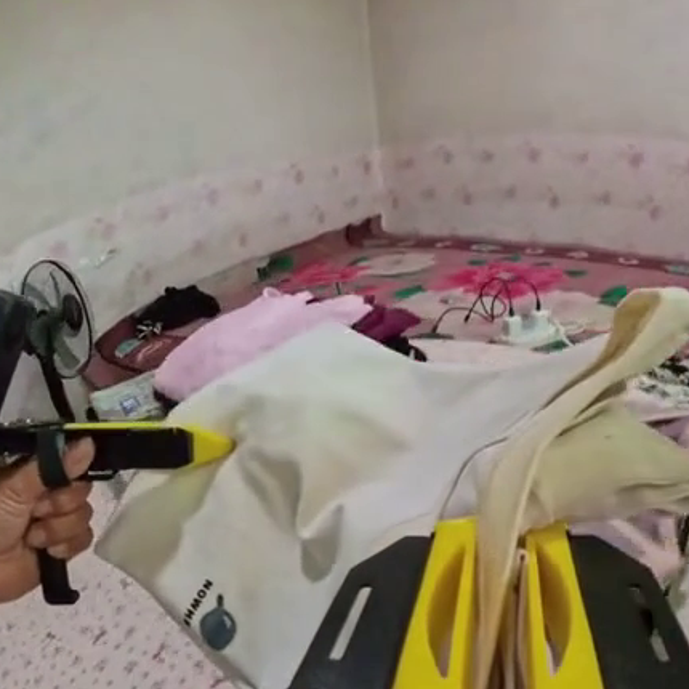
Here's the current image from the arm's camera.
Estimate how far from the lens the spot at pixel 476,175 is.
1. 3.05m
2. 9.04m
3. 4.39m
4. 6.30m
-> 1. 3.05m
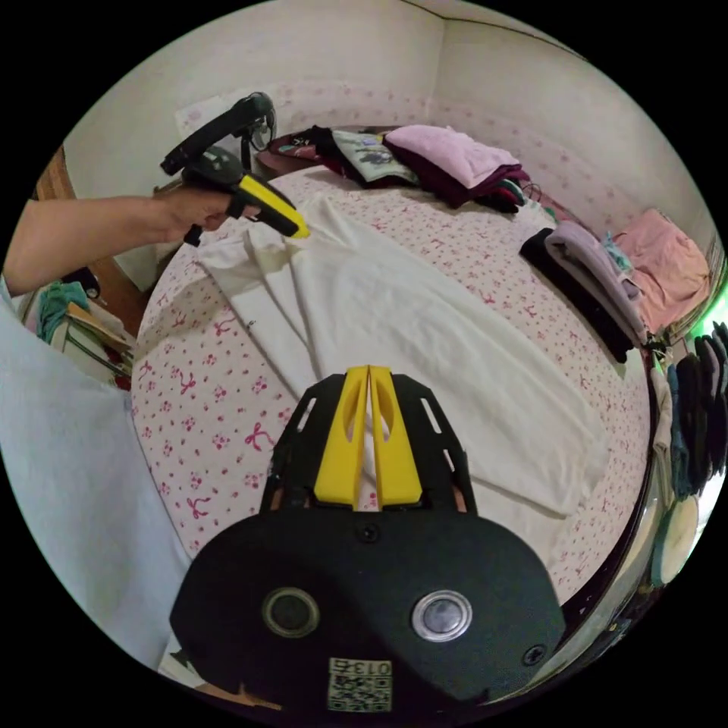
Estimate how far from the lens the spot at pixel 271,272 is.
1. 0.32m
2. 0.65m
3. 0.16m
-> 1. 0.32m
